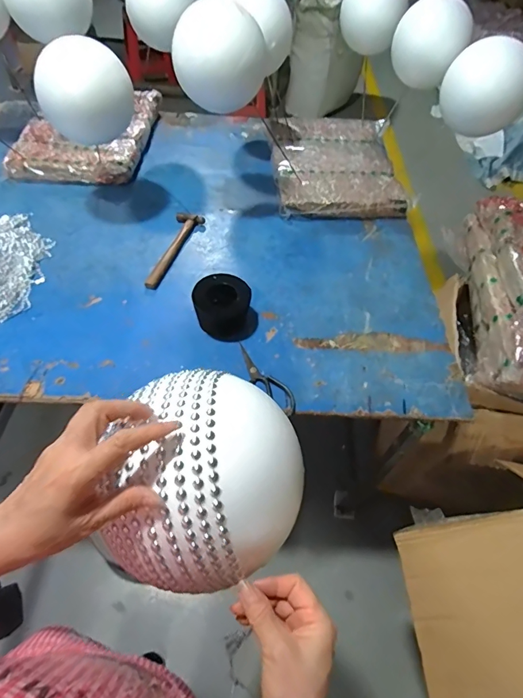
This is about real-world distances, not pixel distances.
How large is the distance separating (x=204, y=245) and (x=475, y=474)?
3.378 feet

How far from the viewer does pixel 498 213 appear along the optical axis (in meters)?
0.998

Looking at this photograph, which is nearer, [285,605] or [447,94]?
[285,605]

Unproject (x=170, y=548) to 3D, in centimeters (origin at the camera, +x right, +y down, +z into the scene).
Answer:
(-6.8, 15.0, 30.6)

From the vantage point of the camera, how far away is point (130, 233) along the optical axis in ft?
3.507

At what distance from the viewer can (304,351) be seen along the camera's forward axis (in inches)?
33.07

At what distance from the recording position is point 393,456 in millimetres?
1003

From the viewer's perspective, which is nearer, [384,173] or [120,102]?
[120,102]

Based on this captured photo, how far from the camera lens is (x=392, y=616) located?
44.44 inches

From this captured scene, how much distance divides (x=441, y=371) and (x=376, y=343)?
0.459 ft

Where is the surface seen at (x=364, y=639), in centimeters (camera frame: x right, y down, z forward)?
(28.8, 81.4, 113.8)

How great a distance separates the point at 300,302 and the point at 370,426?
0.664 meters

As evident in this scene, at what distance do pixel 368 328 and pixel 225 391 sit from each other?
59.9 centimetres

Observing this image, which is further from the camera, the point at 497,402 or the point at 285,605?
the point at 497,402

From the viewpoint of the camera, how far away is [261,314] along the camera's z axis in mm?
902

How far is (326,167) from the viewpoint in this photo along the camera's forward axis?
1.236 meters

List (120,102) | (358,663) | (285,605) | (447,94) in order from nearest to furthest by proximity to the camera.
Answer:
(285,605), (120,102), (447,94), (358,663)

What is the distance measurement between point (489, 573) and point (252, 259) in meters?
0.794

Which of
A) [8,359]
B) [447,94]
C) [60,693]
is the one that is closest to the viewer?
[60,693]

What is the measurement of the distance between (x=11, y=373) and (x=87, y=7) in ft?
3.205

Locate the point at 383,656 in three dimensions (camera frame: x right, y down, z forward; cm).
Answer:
(33.5, 84.7, 111.8)

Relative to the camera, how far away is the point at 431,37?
1.069m

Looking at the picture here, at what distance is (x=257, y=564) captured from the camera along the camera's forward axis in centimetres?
33.9
